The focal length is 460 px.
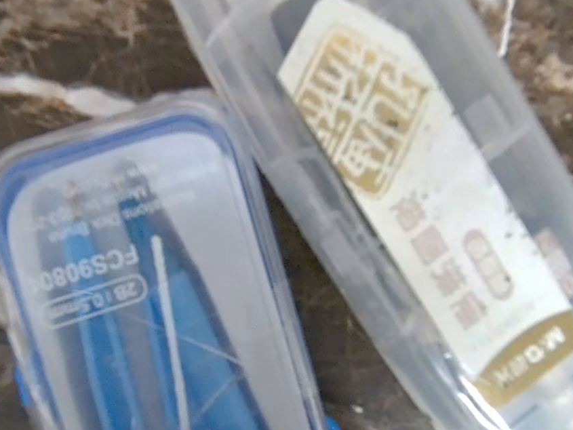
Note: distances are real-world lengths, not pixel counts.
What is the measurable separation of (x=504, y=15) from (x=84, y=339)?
10.5 cm

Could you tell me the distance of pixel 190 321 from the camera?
7.6 cm

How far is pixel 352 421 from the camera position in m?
0.097

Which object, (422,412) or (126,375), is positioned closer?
(126,375)

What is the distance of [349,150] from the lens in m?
0.083

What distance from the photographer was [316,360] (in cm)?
9.6

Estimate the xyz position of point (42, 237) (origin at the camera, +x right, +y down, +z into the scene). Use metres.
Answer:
(-0.042, 0.003, 0.072)

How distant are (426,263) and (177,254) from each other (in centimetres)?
4.3

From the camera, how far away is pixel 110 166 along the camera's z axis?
0.249 ft

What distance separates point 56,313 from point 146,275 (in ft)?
0.054

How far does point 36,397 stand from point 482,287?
0.080 metres

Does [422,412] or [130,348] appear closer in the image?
[130,348]

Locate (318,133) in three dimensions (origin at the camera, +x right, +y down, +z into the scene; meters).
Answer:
(0.005, -0.013, 0.083)

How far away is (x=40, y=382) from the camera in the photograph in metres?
0.070

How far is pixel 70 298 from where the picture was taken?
0.072 meters

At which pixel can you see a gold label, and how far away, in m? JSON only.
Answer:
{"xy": [424, 226], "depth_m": 0.083}

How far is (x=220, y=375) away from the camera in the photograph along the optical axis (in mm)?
76
